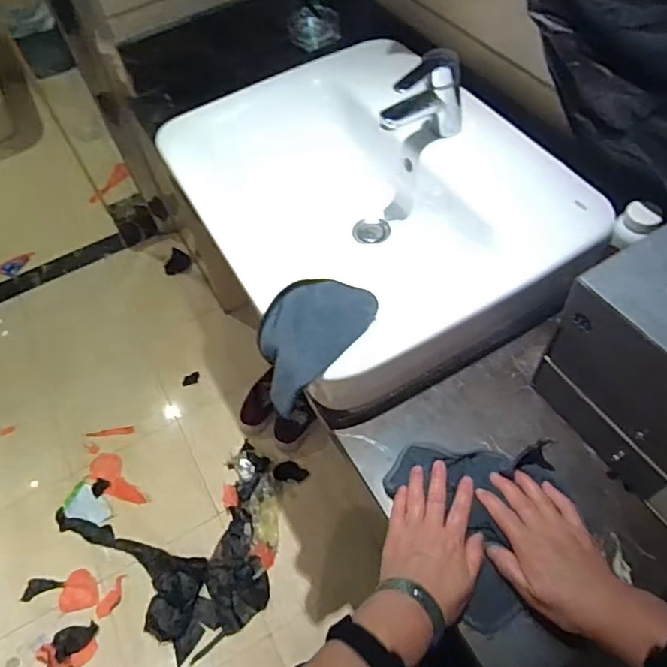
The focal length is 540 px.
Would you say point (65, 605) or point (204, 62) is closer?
point (204, 62)

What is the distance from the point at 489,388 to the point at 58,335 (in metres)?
1.481

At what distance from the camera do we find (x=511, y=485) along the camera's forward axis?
22.14 inches

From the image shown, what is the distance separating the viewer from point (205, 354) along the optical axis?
167.5 cm

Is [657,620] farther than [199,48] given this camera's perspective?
No

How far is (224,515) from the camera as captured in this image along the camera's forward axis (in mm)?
1314

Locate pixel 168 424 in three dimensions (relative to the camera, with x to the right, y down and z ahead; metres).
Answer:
(-0.456, 0.252, 1.481)

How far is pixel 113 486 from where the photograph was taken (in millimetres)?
1381

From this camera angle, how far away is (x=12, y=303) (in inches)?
69.48

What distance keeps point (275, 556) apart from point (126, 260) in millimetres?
1139

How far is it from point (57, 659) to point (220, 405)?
67.3cm

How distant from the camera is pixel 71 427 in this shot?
147.4 centimetres

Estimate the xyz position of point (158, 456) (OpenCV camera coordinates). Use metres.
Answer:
(-0.464, 0.325, 1.417)

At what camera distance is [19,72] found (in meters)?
2.369

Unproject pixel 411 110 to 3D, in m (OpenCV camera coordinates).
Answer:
(0.105, -0.297, 0.713)

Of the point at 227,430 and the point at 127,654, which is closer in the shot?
the point at 127,654

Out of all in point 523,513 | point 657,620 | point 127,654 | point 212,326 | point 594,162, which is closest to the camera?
point 657,620

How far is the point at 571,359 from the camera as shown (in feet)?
1.780

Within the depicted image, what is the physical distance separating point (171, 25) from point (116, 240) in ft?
3.362

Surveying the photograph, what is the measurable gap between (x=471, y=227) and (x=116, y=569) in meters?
1.121

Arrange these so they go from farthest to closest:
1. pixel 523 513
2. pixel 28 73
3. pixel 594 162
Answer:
pixel 28 73
pixel 594 162
pixel 523 513

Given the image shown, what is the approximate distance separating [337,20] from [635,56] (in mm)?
706

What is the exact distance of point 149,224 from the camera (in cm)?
185.3
